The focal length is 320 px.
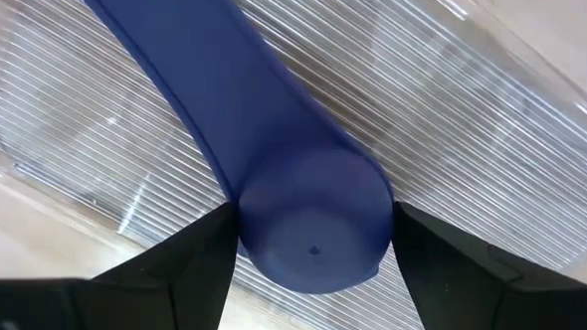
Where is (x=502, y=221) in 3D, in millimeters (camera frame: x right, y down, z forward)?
(69, 19, 108)

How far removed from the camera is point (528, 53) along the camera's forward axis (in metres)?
0.087

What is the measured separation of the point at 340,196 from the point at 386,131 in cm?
2.4

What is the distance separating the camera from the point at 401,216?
0.326ft

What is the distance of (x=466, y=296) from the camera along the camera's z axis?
0.230ft

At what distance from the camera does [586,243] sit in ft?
0.356

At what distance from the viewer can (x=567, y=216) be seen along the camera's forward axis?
4.15 inches

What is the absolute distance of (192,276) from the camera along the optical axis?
0.066 meters

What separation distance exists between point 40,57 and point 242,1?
0.212ft

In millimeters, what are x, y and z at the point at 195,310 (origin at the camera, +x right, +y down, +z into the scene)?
(-21, 31, 68)

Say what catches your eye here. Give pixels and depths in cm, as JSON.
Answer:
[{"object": "basket floor", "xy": [463, 100], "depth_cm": 9.3}, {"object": "dark blue measuring cup", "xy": [308, 230], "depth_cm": 9.5}]

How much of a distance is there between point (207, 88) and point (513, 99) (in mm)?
88

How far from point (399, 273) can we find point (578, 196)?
6.1cm

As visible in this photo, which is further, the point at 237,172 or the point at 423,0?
the point at 237,172

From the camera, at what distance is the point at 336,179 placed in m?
0.095

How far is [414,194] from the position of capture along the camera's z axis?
4.18 inches
